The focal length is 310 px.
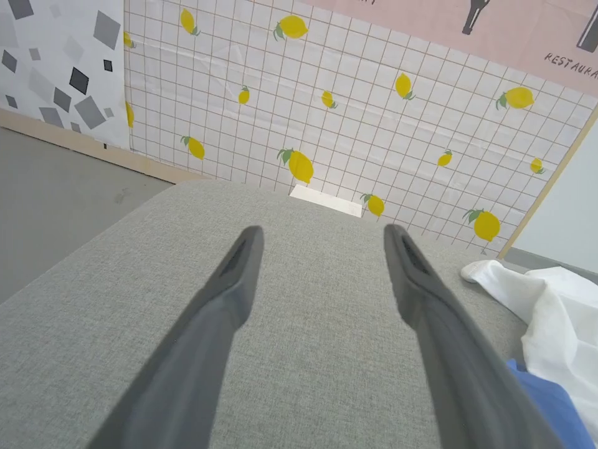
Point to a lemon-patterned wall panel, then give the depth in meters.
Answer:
(349, 112), 0.835 meters

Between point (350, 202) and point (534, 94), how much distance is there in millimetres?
551

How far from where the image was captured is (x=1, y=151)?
1.05 meters

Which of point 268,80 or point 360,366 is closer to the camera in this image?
point 360,366

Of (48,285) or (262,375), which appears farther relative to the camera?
(48,285)

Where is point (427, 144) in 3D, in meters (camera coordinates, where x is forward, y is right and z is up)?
(0.832, 0.355, 0.221)

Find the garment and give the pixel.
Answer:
(586, 336)

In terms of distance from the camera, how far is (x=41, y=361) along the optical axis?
0.635 ft

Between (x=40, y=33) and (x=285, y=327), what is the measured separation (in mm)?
1225

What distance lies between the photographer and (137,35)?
85.3 centimetres

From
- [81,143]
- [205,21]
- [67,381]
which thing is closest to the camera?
[67,381]

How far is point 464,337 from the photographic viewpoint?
80 millimetres

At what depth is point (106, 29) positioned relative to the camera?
86.0cm

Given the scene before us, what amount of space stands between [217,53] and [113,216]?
551 millimetres

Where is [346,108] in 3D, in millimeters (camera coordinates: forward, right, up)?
(834, 130, 320)

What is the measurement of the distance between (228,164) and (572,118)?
3.157ft

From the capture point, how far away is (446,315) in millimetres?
88

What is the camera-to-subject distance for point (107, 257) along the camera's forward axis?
0.28m

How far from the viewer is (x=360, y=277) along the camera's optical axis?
1.036ft
